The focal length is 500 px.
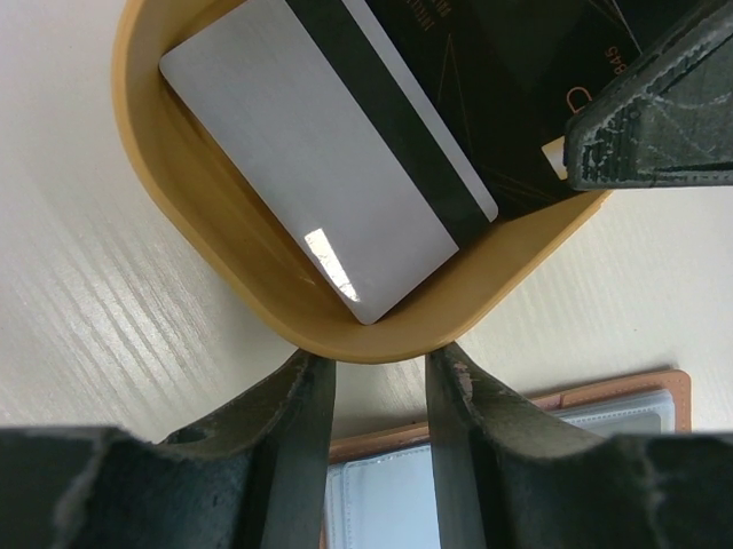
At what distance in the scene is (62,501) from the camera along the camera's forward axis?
31mm

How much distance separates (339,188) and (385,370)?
63 millimetres

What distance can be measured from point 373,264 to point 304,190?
1.09 inches

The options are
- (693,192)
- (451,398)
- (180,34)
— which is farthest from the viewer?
(693,192)

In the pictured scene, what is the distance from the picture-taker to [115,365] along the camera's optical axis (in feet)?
0.47

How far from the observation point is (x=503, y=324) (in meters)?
0.17

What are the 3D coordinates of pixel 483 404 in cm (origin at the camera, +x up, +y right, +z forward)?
(-2.3, 2.1, 8.6)

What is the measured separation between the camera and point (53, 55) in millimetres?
131

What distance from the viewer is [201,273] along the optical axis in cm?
14.5

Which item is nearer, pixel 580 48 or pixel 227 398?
pixel 580 48

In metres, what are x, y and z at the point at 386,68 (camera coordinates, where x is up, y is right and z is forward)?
(0.056, 0.006, 0.134)

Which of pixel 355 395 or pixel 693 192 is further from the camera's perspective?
pixel 693 192

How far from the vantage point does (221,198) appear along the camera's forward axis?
0.13m

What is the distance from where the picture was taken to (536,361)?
176 millimetres

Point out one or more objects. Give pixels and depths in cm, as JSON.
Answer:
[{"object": "black card", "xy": [488, 80], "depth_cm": 13.6}]

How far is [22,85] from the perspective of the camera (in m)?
0.13

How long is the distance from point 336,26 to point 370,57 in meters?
0.01

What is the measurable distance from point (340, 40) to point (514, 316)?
0.10 m
